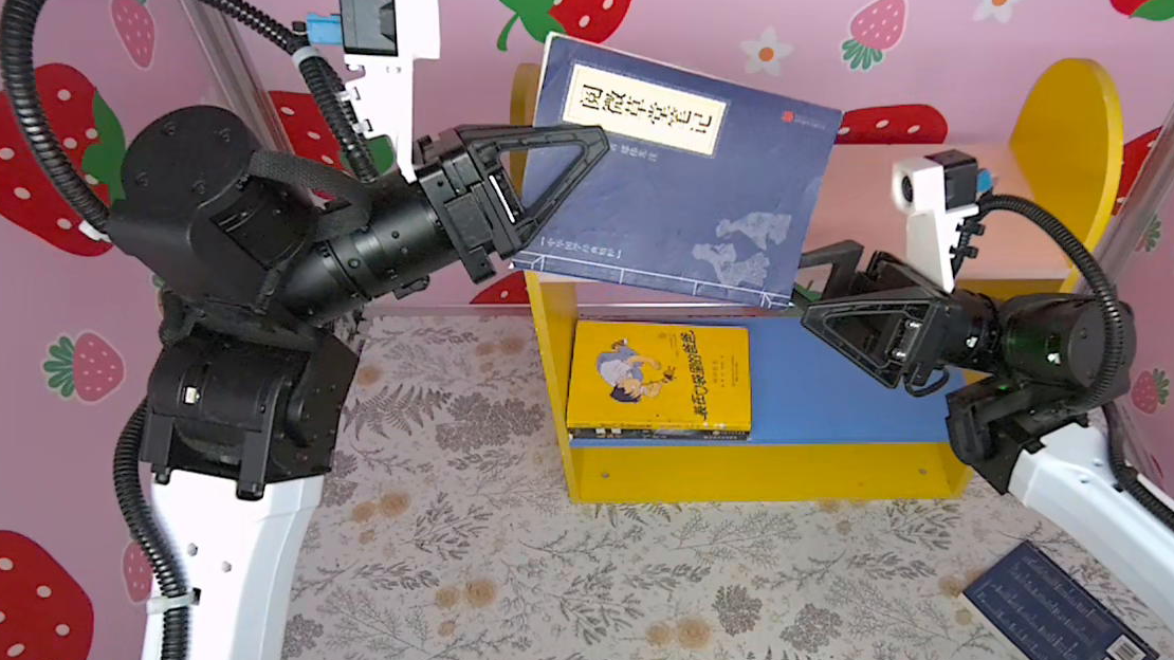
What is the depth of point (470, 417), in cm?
111.4
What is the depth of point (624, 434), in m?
0.889
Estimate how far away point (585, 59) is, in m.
0.412
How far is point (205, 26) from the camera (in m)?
0.887
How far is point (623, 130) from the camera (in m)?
0.437
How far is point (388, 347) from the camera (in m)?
1.204
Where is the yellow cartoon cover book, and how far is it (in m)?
(629, 382), 0.908 m
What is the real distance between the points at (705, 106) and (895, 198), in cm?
15.3
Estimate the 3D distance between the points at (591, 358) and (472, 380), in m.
0.316
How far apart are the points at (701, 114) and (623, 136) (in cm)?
4.9
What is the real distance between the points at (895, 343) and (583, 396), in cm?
47.1
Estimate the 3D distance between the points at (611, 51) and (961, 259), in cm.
28.3
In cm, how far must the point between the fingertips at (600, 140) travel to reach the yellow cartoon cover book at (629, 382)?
48.7
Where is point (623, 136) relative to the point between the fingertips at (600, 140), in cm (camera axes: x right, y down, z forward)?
1.3, -0.2, 0.0
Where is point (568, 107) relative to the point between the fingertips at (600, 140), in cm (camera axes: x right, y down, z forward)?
-1.6, -1.3, -1.6
